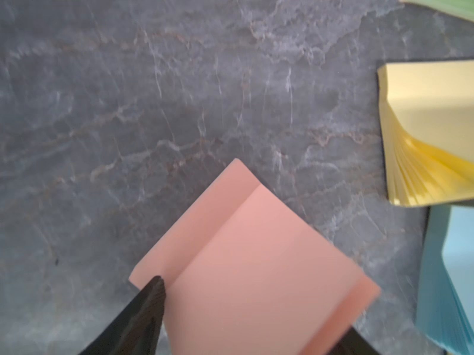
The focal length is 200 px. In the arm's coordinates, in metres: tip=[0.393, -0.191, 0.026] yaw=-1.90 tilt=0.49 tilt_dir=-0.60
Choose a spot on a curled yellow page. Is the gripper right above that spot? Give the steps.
Curled yellow page: pixel (443, 101)
Going straight down, the gripper lands at: (223, 272)
Error right in the picture ≈ 0.126 m
Error up in the picture ≈ 0.090 m
Picture right, in the arm's axes = (cos(yaw), sin(yaw)) = (cos(-1.90), sin(-1.90)) = (-0.323, -0.946)
Picture up, in the arm's axes = (-sin(yaw), cos(yaw)) = (0.946, -0.323)
Move = error right × picture right + error up × picture up = 0.126 × (-0.323, -0.946) + 0.090 × (0.946, -0.323) = (0.044, -0.148) m
Goal = tip + move = (0.393, -0.191) + (0.044, -0.148) = (0.437, -0.339) m
Distance to move = √(0.044² + (-0.148)²) = 0.154 m
Lined up (within 0.02 m)? 0.154 ≥ 0.02, so no
